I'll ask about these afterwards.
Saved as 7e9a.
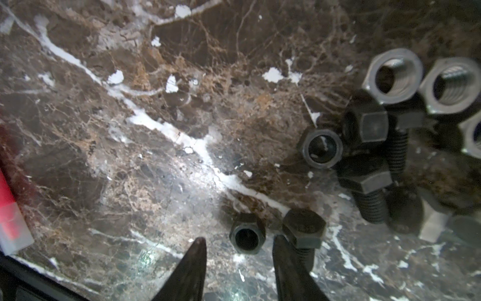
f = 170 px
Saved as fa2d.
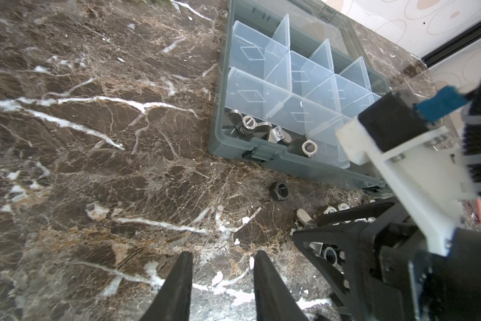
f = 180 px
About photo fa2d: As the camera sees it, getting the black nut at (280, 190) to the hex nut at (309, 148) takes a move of 43 millimetres to the right, 49 millimetres up and 19 millimetres forward.
